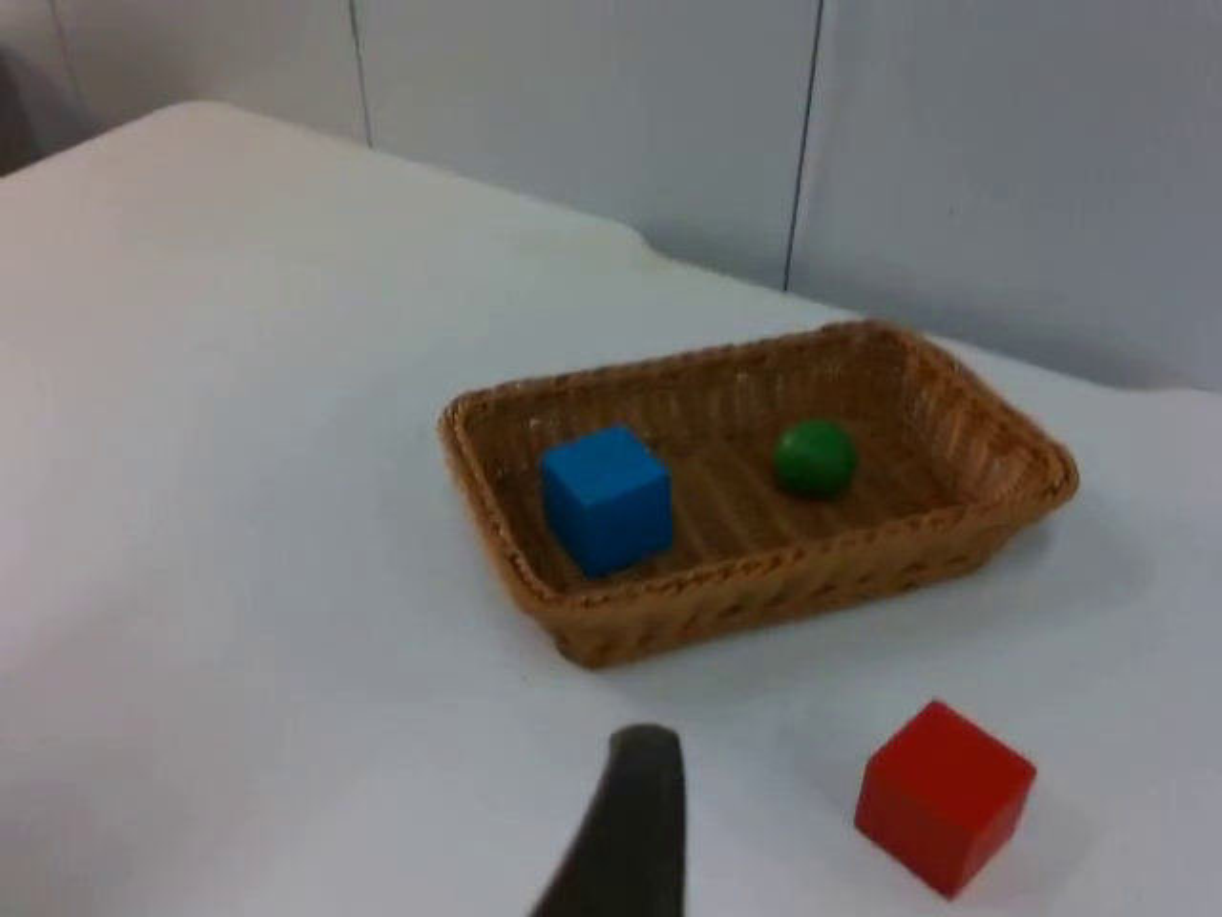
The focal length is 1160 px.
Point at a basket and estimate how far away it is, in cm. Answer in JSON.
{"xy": [957, 469], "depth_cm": 65.1}
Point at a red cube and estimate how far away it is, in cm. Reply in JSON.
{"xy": [944, 788], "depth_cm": 46.0}
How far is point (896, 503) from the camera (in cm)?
64.2
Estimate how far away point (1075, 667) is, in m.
0.574
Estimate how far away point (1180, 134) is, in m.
0.685
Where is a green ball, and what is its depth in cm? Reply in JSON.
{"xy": [816, 453], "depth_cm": 62.3}
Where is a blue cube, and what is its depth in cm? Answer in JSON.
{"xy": [604, 482], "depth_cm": 57.4}
